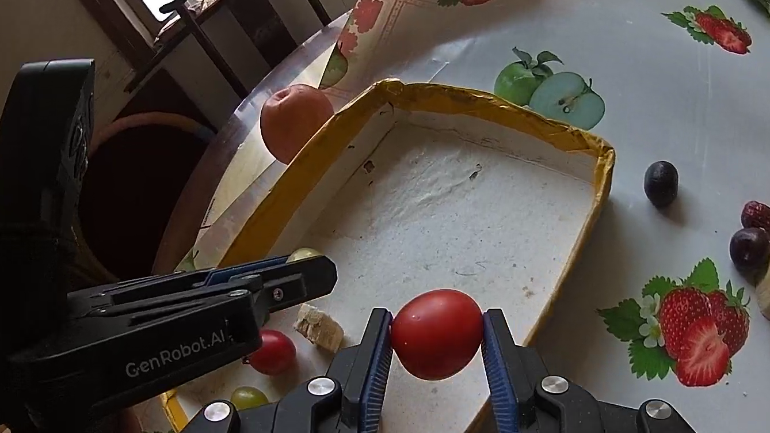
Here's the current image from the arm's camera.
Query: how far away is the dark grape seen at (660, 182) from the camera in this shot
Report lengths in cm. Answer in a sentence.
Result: The distance between the lens and the dark grape seen at (660, 182) is 17.8 cm.
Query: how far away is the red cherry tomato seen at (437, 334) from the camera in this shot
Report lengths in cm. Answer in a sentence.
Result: The distance between the lens and the red cherry tomato seen at (437, 334) is 10.9 cm.
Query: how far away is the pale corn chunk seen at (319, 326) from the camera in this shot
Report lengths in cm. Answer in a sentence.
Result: The distance between the lens and the pale corn chunk seen at (319, 326) is 18.8 cm.
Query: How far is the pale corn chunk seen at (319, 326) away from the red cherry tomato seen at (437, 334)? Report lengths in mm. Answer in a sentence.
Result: The 3D distance between the pale corn chunk seen at (319, 326) and the red cherry tomato seen at (437, 334) comes to 105 mm.
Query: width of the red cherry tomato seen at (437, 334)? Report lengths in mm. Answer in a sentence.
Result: The red cherry tomato seen at (437, 334) has a width of 32 mm.
